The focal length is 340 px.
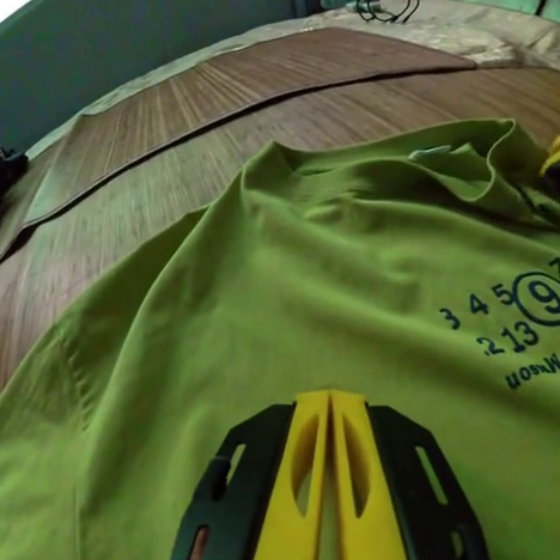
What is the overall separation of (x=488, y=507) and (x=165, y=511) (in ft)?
0.648

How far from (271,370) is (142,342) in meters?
0.111

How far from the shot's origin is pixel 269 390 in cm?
21.6

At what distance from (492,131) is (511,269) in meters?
0.176

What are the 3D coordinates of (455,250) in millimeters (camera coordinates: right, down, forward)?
(137, -31, 252)

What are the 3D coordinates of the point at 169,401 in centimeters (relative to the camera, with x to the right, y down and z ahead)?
(-8.3, 8.2, 22.8)

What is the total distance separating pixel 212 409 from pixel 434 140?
34.6cm

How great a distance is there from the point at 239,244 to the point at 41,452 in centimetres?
25.6

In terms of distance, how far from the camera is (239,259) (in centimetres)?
31.1

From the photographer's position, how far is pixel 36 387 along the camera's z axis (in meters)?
0.266

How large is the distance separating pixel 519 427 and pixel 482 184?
23.3cm

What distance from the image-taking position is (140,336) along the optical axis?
265 mm

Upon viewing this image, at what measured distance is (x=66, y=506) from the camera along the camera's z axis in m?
0.178

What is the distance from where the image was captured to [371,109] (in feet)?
1.562

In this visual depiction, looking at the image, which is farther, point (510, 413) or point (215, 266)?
point (215, 266)

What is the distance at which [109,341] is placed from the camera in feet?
0.922

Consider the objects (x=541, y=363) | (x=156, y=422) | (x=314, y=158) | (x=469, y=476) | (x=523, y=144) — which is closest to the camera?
(x=469, y=476)

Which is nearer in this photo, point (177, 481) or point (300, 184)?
point (177, 481)

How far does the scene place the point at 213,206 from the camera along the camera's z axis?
354 millimetres

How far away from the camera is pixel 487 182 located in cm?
28.9

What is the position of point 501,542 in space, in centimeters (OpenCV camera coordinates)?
(11.7, 12.8, 11.0)

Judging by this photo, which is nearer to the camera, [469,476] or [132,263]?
[469,476]

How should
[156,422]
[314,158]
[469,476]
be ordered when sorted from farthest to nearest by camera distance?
[314,158], [156,422], [469,476]
